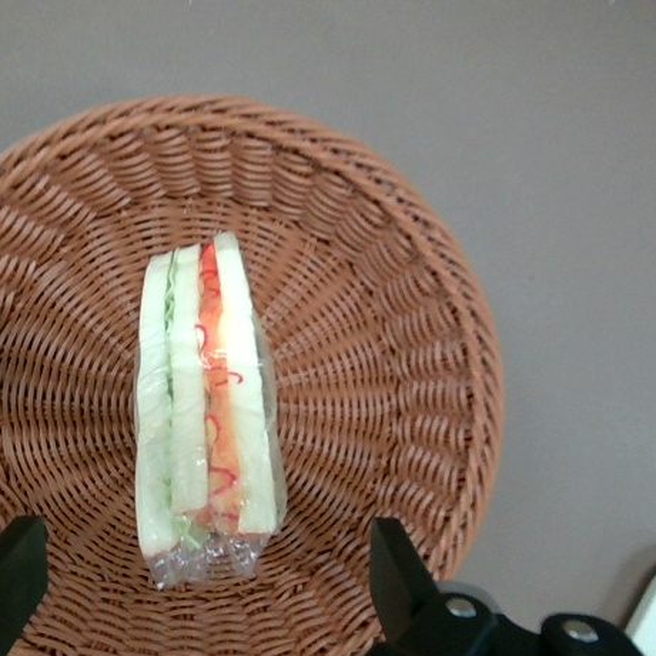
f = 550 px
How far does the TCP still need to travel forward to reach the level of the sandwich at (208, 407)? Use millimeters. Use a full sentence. Only counting the approach direction, the sandwich at (208, 407) is forward of the fingertip plane by 45 millimeters.
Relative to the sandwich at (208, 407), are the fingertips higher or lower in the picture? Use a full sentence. In the picture, the fingertips appear lower than the sandwich at (208, 407).
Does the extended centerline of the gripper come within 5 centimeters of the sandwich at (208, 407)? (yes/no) yes
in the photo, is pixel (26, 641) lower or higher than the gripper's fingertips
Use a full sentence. In the photo, pixel (26, 641) appears lower than the gripper's fingertips.
